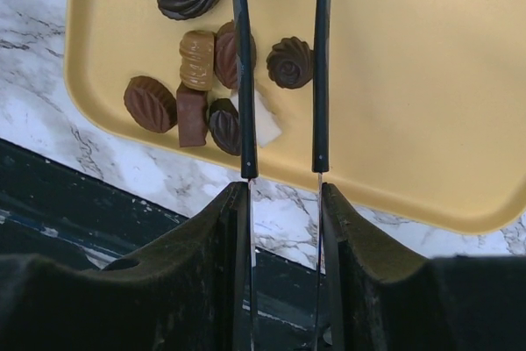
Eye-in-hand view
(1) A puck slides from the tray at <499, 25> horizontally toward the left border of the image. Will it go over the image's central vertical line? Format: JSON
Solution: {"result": "yes"}
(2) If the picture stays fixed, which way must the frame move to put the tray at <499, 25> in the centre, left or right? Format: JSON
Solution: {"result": "right"}
